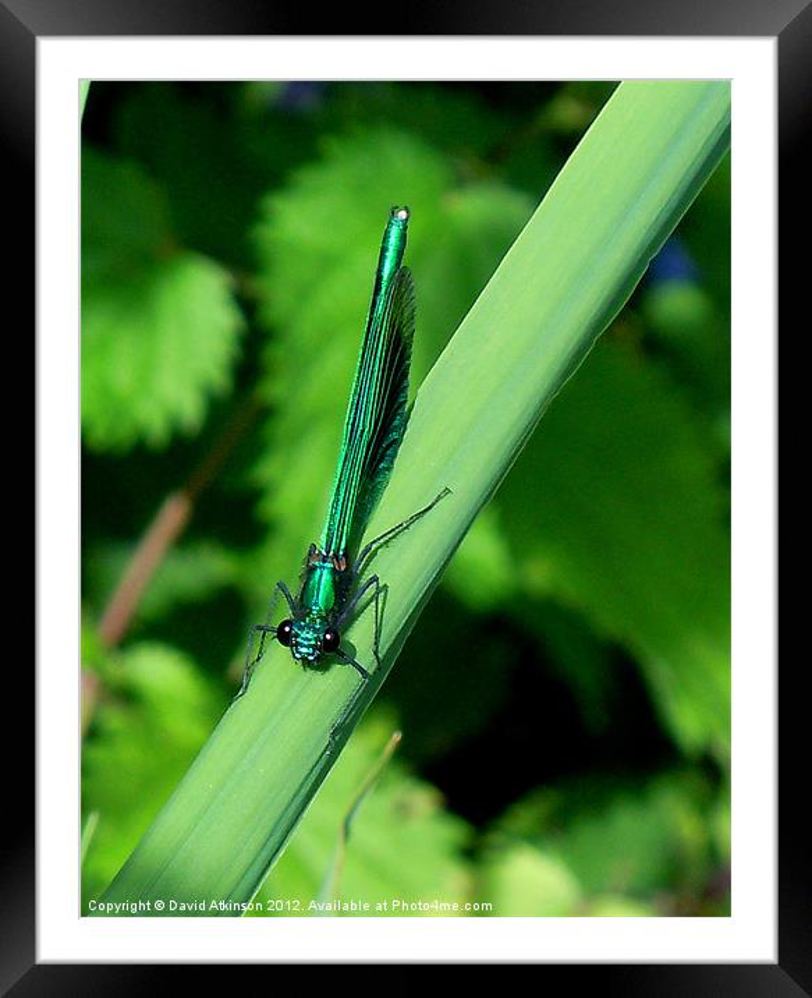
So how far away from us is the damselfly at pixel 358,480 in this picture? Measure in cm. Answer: Approximately 14.9 centimetres.
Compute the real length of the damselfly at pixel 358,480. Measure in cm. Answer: Approximately 4.6 centimetres.
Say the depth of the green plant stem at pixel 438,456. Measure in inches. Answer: Approximately 5.1 inches.
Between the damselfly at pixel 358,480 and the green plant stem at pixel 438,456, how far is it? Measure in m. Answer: Approximately 0.021 metres.
